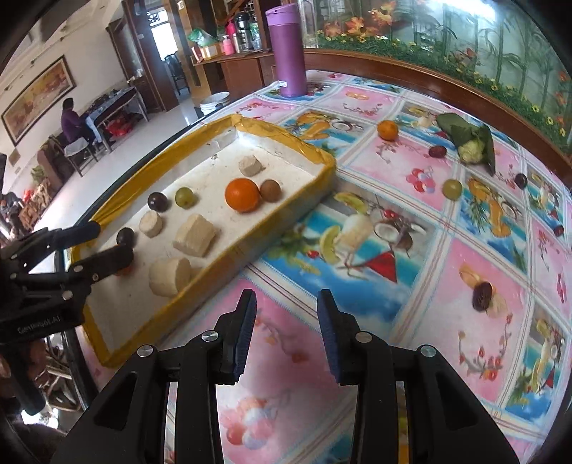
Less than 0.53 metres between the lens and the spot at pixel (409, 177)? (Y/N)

Y.

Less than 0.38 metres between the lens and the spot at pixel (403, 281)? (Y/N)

Y.

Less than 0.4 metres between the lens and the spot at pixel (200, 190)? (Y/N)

Y.

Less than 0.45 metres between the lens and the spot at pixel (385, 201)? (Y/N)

Y.

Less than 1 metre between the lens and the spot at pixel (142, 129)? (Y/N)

N.

